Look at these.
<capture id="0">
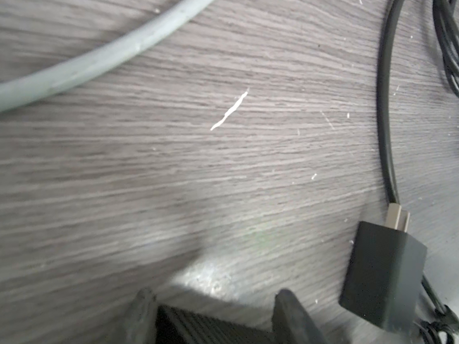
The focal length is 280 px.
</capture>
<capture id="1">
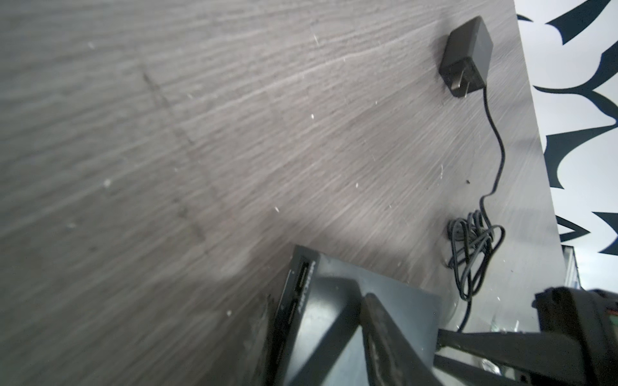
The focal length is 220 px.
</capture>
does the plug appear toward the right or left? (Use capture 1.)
right
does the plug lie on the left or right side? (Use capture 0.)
right
